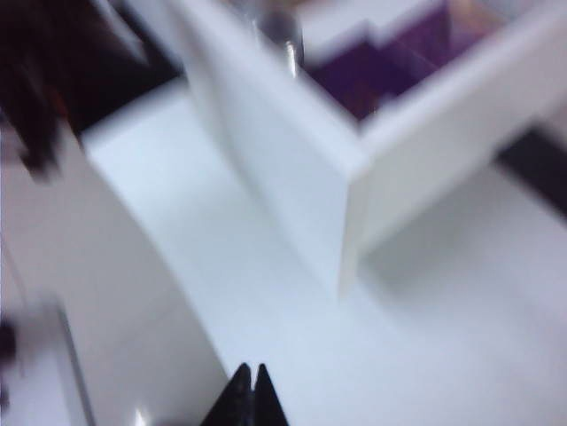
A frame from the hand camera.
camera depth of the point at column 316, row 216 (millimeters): 290
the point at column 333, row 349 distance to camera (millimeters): 449
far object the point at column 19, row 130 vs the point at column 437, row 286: point at column 437, row 286
